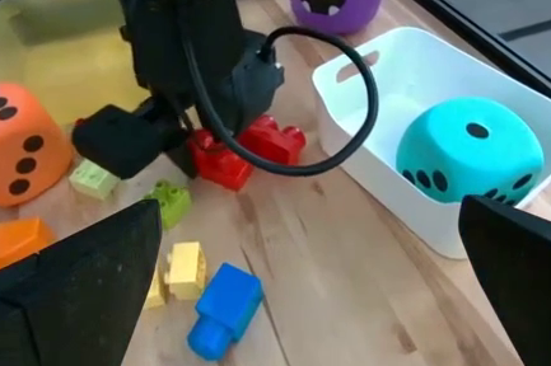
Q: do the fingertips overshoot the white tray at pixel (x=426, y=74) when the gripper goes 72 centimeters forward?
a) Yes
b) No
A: a)
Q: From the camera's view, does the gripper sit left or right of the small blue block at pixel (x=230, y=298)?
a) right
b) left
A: a)
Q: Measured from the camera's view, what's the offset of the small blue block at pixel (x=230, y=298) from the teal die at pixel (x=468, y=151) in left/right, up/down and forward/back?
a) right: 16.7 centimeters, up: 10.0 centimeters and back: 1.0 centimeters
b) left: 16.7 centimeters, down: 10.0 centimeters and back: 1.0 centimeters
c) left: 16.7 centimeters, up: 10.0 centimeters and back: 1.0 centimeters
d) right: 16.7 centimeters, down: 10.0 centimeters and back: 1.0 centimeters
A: b)
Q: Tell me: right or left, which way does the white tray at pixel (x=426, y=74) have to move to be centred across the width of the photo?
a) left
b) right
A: a)
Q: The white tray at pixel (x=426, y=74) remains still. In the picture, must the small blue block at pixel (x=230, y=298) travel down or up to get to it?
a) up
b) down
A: a)
